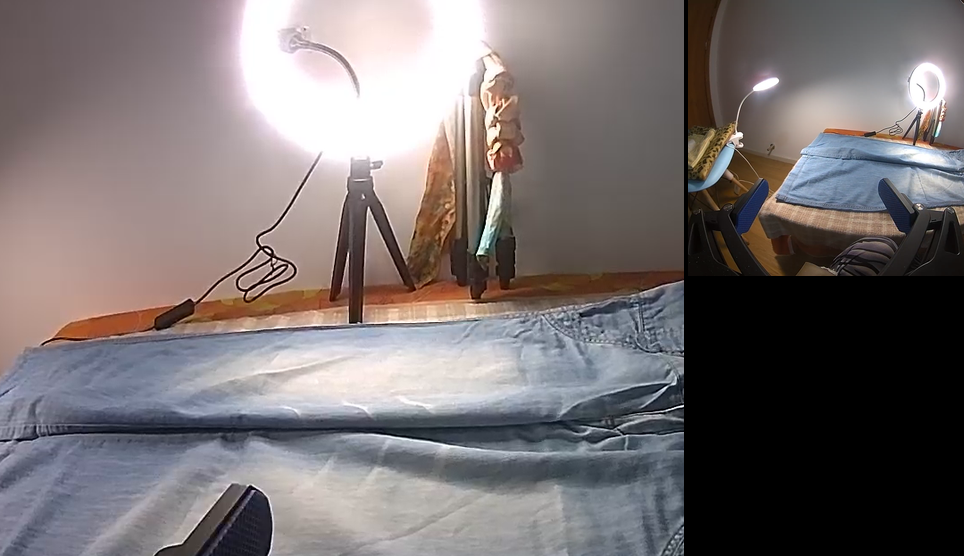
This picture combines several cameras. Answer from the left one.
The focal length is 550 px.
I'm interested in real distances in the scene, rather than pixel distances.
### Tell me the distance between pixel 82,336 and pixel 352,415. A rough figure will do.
About 0.53 metres, straight-line.

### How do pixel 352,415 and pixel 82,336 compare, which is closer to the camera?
Pixel 352,415 sits closer.

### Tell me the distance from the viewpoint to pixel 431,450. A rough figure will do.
0.42 metres, roughly.

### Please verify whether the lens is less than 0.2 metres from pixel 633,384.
No

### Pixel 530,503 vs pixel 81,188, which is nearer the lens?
Pixel 530,503, it seems.

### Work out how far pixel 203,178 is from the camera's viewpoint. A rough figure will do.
0.76 metres.

